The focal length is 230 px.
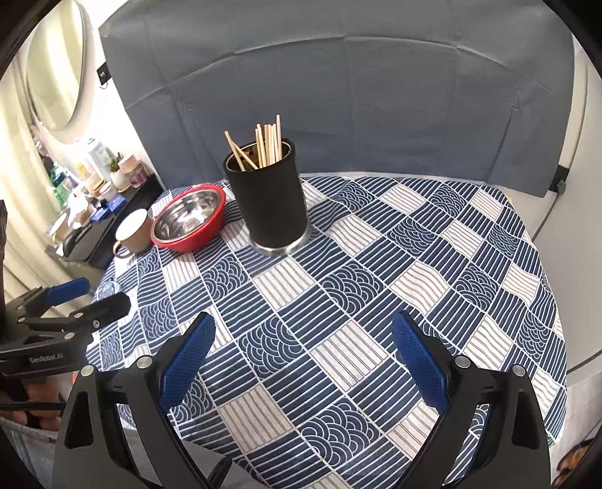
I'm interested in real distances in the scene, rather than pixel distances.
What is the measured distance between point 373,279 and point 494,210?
0.353 m

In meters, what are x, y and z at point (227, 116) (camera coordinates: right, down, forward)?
(-0.163, -0.301, 0.439)

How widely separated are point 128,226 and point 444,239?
666 mm

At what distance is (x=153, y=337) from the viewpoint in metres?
0.321

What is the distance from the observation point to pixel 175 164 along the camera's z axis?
56.8 centimetres

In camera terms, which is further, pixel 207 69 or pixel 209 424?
pixel 207 69

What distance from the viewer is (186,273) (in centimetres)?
40.4

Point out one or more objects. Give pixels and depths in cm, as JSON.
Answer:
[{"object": "black cylindrical holder", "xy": [269, 203], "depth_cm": 32.3}, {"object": "beige mug", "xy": [134, 231], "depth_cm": 41.9}, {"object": "red bowl", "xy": [190, 216], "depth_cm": 47.9}]

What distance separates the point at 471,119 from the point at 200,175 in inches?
27.21

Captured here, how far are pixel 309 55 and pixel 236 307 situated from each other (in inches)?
18.08

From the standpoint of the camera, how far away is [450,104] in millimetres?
318

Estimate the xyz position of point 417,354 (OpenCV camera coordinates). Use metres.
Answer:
(0.050, 0.044, 0.083)

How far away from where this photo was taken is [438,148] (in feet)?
1.327

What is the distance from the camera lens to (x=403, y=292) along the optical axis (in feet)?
1.028

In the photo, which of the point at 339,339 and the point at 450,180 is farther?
the point at 450,180

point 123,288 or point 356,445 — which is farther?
point 123,288

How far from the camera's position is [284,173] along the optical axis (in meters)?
0.301

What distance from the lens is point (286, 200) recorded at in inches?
13.02
